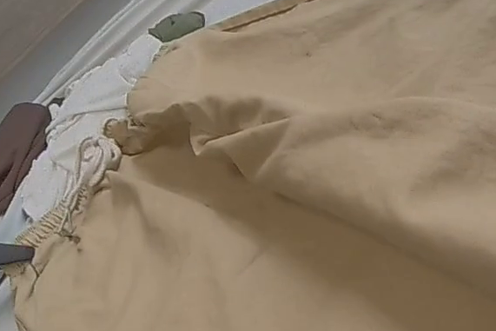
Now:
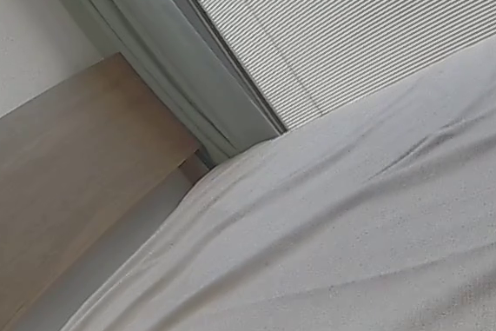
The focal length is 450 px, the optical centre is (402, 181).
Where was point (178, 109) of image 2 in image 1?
out of view
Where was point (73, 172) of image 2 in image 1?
out of view
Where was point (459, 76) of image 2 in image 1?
out of view
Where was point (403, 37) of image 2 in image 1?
out of view
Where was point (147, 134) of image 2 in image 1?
out of view
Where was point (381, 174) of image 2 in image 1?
out of view
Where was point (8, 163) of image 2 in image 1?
out of view
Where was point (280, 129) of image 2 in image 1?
out of view
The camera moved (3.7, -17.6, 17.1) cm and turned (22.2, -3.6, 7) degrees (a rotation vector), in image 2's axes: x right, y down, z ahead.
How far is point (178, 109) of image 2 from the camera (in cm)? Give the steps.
In image 1: out of view, so can't triangulate
Depth ≈ 123.7 cm
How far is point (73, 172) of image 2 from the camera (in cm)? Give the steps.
In image 1: out of view, so can't triangulate
Depth ≈ 98.4 cm
